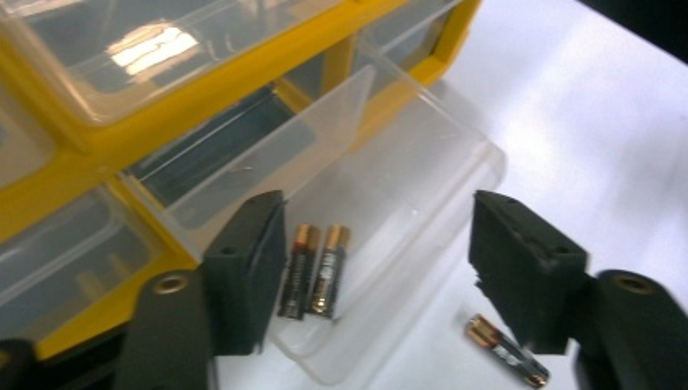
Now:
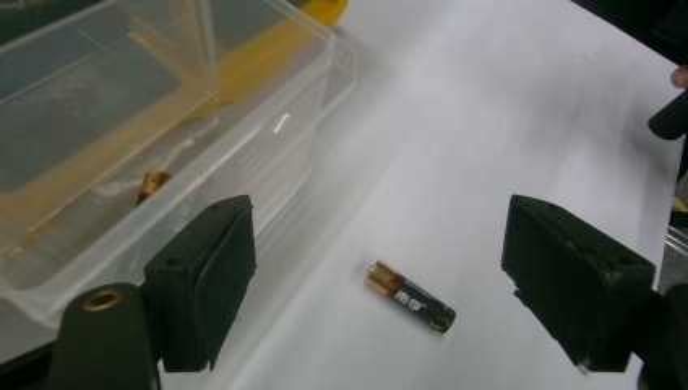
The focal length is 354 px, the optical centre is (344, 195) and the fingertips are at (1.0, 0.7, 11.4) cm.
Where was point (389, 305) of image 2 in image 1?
[487, 356]
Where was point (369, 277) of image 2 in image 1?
[471, 328]
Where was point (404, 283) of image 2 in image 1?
[504, 339]
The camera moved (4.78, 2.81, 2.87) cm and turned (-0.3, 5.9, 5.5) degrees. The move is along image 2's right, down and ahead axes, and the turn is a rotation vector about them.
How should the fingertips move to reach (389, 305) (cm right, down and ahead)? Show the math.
Same point in image 1: (487, 356)
Lens distortion: small
Without the rotation = (487, 356) rotated by (0.3, -5.9, -5.5) degrees = (460, 336)
Shift in x = 460 - 389 = 71 px
Pixels from centre = 460 - 344 = 116 px
Depth = (focal length * move right - pixels from centre * move ahead) / shift = (354 * 4.78 - 116 * 2.87) / 71 = (1692.12 - 332.92) / 71 = 1359.2 / 71 = 19.1 cm
Right of the camera = (x - centre x) * depth / focal length = (389 - 344) * 19.1 / 354 = 2.4 cm
Down from the camera = (y - centre y) * depth / focal length = (305 - 195) * 19.1 / 354 = 5.9 cm
Offset = (right, down, depth) - fingertips = (2.4, 5.9, 19.1) - (1.0, 0.7, 11.4) = (1.4, 5.2, 7.7) cm
Between the fingers? no
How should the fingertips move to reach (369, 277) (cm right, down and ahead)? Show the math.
Same point in image 1: (471, 328)
Lens distortion: small
Without the rotation = (471, 328) rotated by (0.3, -5.9, -5.5) degrees = (443, 311)
Shift in x = 443 - 369 = 74 px
Pixels from centre = 443 - 344 = 99 px
Depth = (focal length * move right - pixels from centre * move ahead) / shift = (354 * 4.78 - 99 * 2.87) / 74 = (1692.12 - 284.13) / 74 = 1407.99 / 74 = 19.0 cm
Right of the camera = (x - centre x) * depth / focal length = (369 - 344) * 19.0 / 354 = 1.3 cm
Down from the camera = (y - centre y) * depth / focal length = (277 - 195) * 19.0 / 354 = 4.4 cm
Offset = (right, down, depth) - fingertips = (1.3, 4.4, 19.0) - (1.0, 0.7, 11.4) = (0.3, 3.7, 7.6) cm
Between the fingers? no
